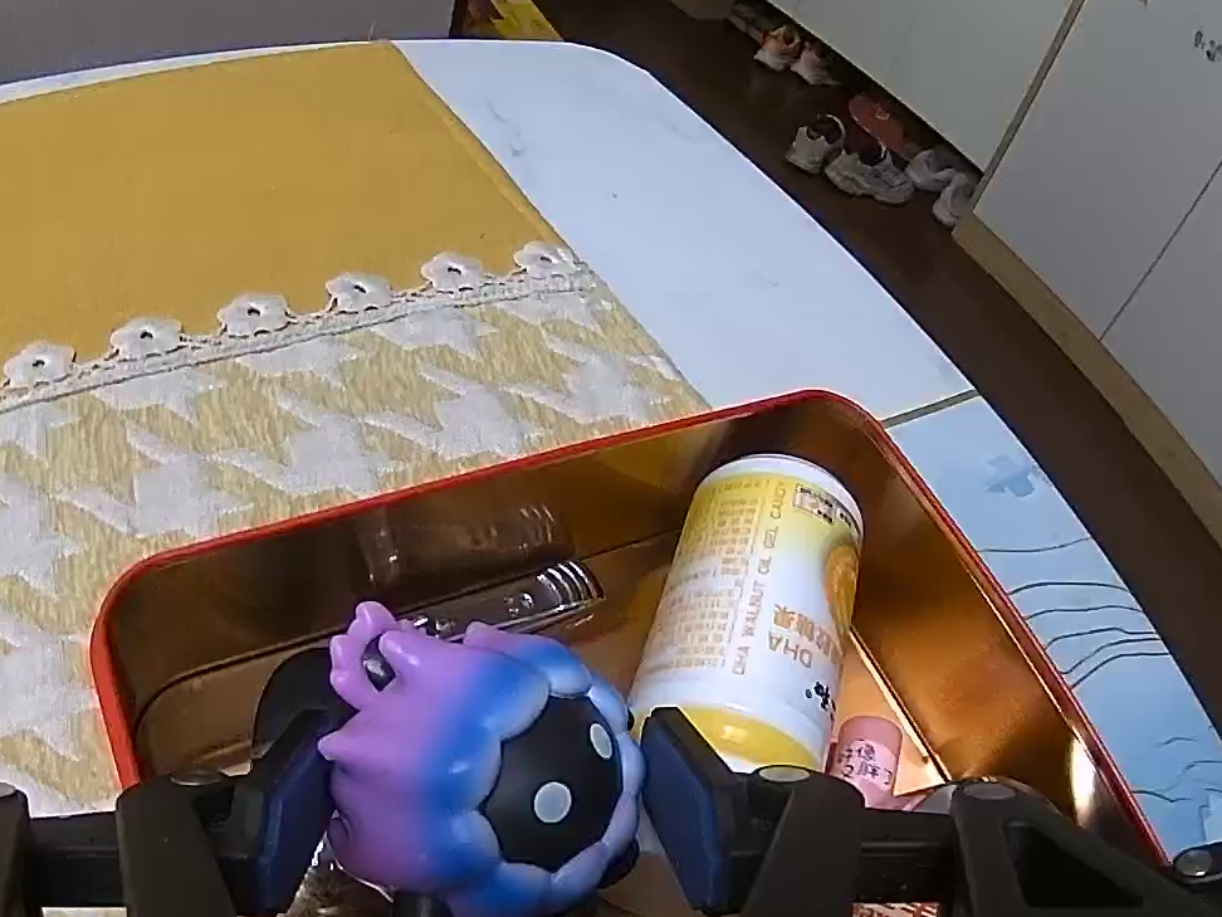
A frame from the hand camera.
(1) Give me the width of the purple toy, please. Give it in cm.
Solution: 4.7 cm
